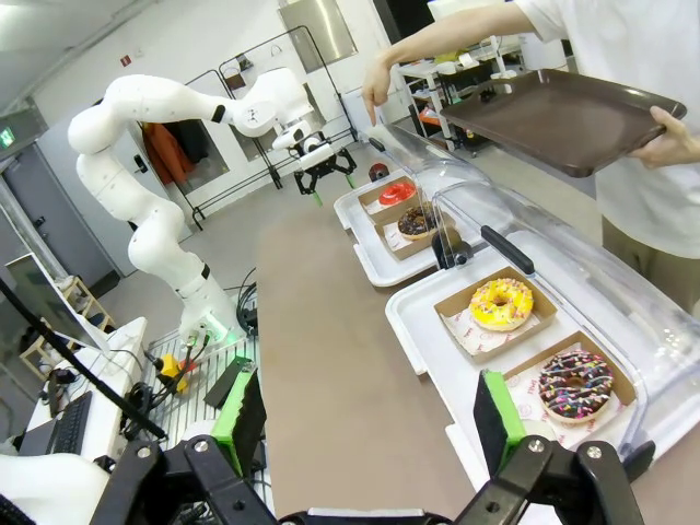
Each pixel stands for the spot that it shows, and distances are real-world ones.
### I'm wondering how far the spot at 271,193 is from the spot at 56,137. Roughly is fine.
Approximately 2.5 m

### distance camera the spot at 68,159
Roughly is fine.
Approximately 3.4 m

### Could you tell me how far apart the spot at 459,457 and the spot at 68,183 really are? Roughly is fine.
Approximately 4.6 m

